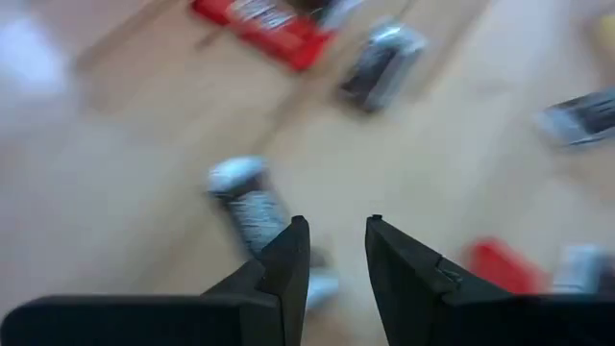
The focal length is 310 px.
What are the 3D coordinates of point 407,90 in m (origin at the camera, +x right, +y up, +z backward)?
(0.061, 0.053, -0.194)

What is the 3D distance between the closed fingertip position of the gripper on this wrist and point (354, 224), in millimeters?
54

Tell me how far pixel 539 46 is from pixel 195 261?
0.265 m

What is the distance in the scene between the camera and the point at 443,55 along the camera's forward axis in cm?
20.7

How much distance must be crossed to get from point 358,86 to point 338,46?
0.038m

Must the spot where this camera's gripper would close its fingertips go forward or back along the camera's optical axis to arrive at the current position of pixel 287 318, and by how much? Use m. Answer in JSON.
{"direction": "back", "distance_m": 0.046}

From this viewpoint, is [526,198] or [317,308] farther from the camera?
[526,198]

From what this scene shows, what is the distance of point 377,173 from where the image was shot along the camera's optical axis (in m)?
0.173

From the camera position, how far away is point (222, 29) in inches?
7.63

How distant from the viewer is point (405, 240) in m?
0.086

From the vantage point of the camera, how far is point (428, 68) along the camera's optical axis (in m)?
0.202

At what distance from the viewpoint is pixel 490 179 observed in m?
0.179

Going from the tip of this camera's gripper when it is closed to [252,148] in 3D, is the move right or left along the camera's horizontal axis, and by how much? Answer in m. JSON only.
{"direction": "left", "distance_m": 0.042}

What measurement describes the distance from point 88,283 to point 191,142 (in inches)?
3.21

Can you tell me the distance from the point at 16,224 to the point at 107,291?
0.183 ft

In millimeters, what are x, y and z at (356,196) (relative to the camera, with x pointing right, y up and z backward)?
(25, -11, -167)

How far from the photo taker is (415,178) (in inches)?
6.86

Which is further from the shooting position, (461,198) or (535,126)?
(535,126)

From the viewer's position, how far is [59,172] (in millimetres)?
157

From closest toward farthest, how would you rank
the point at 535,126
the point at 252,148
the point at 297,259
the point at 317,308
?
the point at 297,259
the point at 317,308
the point at 252,148
the point at 535,126

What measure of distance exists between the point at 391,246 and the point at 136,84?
171 mm

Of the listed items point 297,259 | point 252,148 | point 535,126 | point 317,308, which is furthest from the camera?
point 535,126

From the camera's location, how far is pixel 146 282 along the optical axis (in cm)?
14.3

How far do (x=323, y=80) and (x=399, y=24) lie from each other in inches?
2.93

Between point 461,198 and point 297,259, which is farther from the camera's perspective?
point 461,198

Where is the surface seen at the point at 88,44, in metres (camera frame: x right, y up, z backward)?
(-0.132, 0.078, -0.184)

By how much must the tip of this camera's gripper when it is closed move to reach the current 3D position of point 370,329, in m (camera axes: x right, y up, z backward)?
(0.018, -0.053, -0.036)
